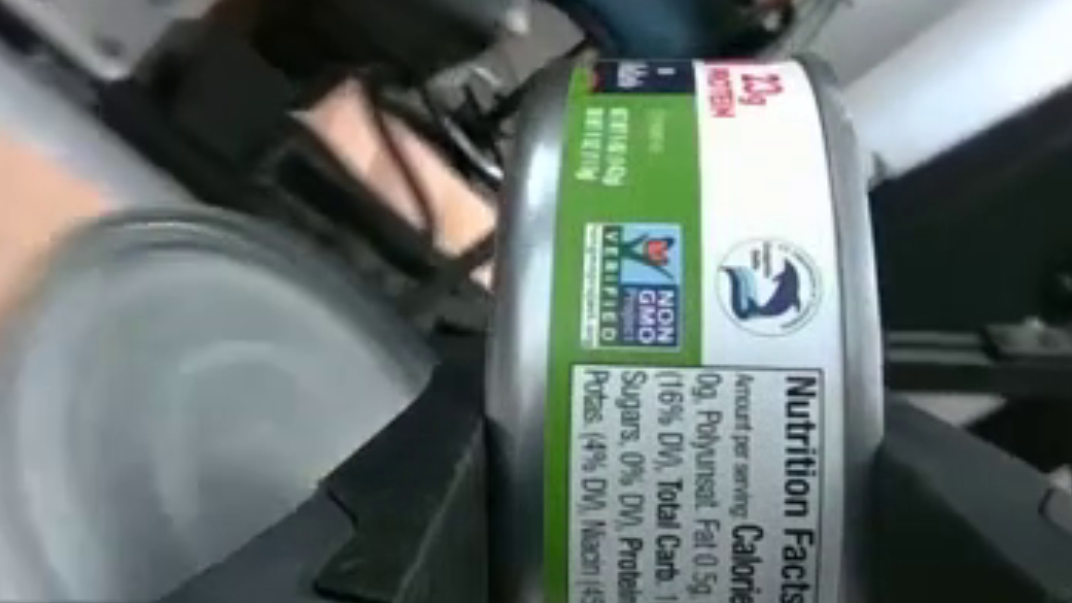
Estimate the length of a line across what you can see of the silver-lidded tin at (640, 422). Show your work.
Real size ≈ 3.3 cm
Endpoints: (492, 422), (882, 422)
Apparent size = 882 - 492 = 390 px
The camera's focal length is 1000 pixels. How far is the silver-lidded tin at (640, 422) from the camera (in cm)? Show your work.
Distance from the camera = focal length × real size / apparent size = 1000 × 3.3 / 390 = 8.5 cm
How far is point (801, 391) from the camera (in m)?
0.083
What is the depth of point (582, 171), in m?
0.093
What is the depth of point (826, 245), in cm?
8.7
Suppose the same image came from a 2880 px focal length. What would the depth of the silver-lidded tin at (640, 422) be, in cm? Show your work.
Distance from the camera = focal length × real size / apparent size = 2880 × 3.3 / 390 = 24.4 cm
